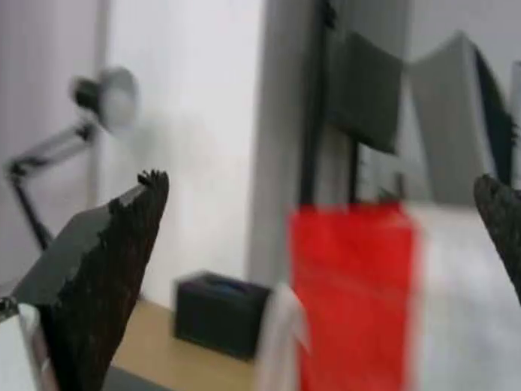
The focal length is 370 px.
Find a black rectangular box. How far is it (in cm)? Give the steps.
Location: (220, 310)
Edges: (176, 302), (259, 324)
Span in pixels = sqrt((259 - 176)^2 + (324 - 302)^2) = 86 px
Physical span: about 19.3 cm
Distance from the camera = focal length * physical span / span in pixels = 370 * 19.3 / 86 = 83.0 cm
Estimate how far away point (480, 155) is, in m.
1.511
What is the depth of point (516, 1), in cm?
249.5
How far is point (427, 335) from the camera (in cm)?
15.2
